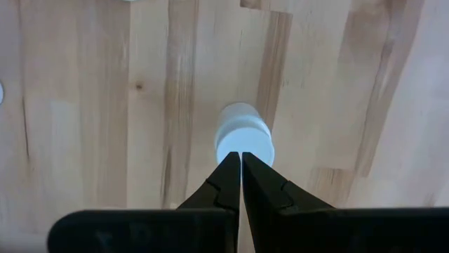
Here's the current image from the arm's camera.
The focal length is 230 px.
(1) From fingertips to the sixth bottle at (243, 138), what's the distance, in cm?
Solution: about 2.8cm
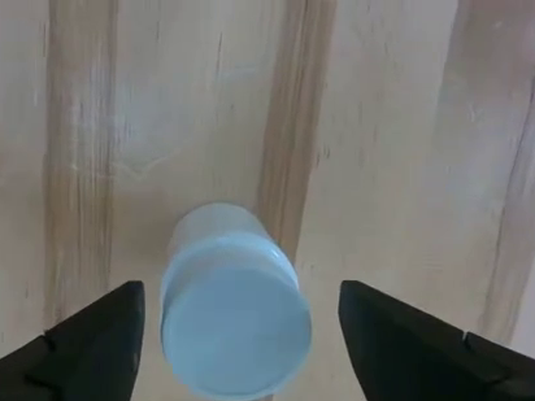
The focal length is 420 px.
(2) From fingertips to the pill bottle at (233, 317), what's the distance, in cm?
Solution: about 1.5cm
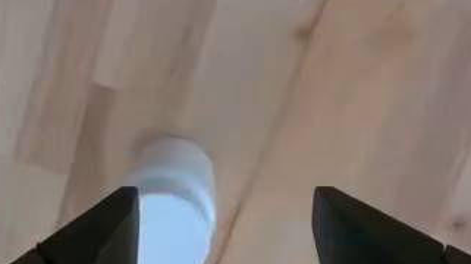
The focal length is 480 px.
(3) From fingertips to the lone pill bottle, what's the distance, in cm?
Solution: about 5.7cm
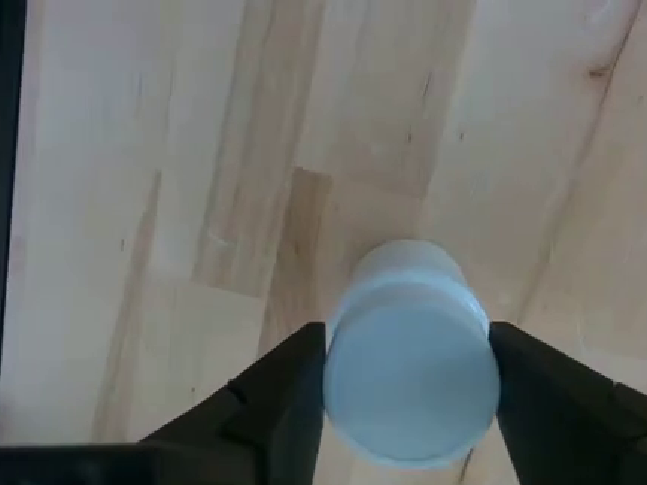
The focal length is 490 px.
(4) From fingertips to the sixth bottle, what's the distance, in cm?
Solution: about 1.3cm
